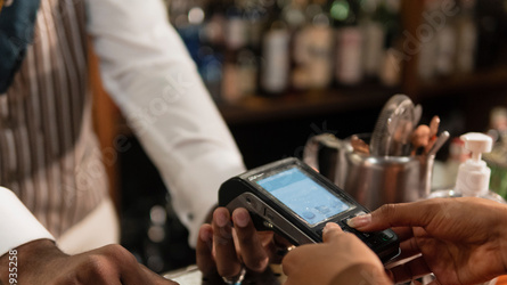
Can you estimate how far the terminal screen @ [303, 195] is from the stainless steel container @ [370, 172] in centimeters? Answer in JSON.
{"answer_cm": 11}
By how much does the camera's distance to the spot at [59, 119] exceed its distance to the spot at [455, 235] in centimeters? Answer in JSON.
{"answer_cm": 35}
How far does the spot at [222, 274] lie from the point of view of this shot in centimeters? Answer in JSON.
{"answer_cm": 83}
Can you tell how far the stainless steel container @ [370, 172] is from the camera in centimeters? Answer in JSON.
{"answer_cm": 88}
